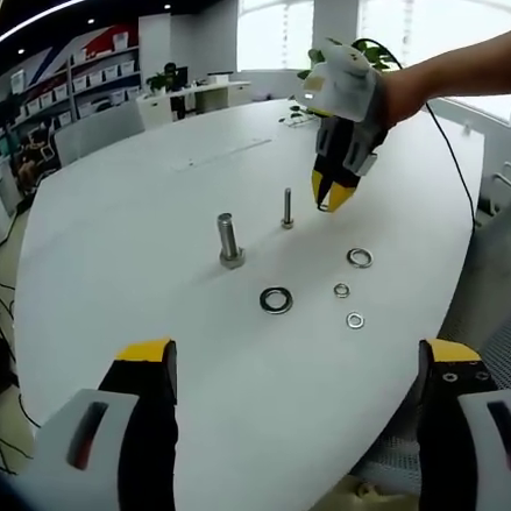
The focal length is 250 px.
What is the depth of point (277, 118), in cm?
91.0
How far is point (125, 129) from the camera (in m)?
0.797
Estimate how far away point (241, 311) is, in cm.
24.4
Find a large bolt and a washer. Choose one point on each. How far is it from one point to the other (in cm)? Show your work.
Large bolt: at (232, 254), depth ≈ 28.4 cm
Washer: at (268, 292), depth ≈ 26.5 cm
Difference in the image plane ≈ 6.0 cm
Depth difference = 28.4 − 26.5 = 1.9 cm
Distance = √(difference in the image plane² + depth difference²) = √(6.0² + 1.9²) = 6.3 cm
